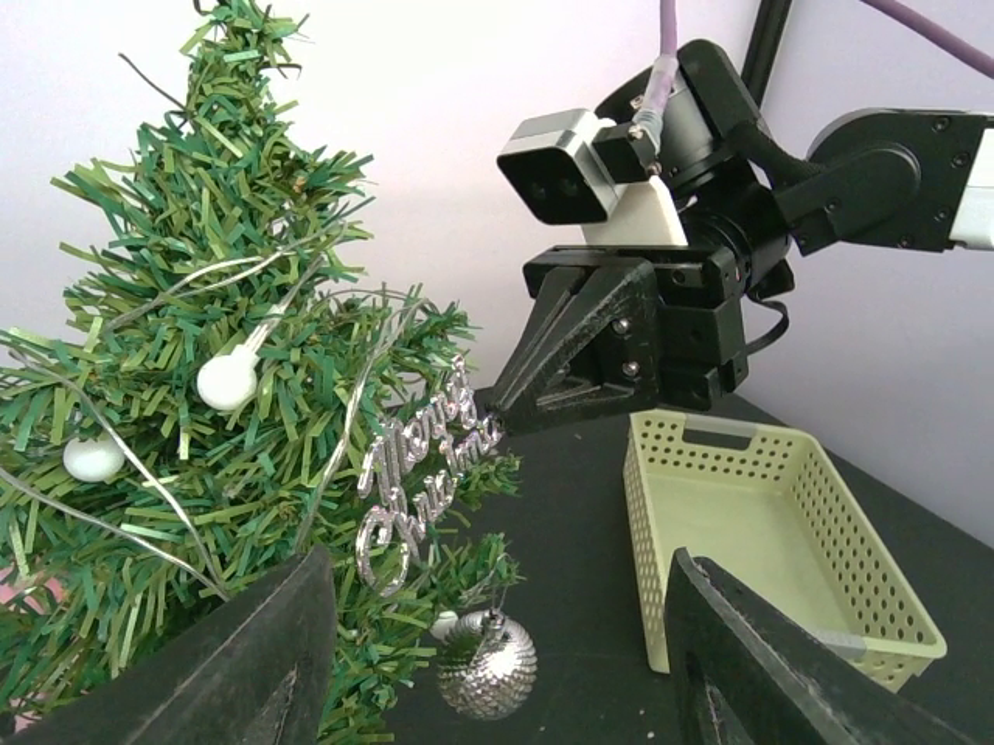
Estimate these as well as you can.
Input: The pale yellow perforated basket located at (754, 500) vs the silver glitter ball located at (488, 663), which is nearer the lens?
Output: silver glitter ball
Input: Could you tell me the width of the silver glitter ball located at (488, 663), in cm?
Output: 4.6
Input: Before the grasp: does the white bead located at (225, 381) fit within a 4 centimetres grip aperture?
Output: yep
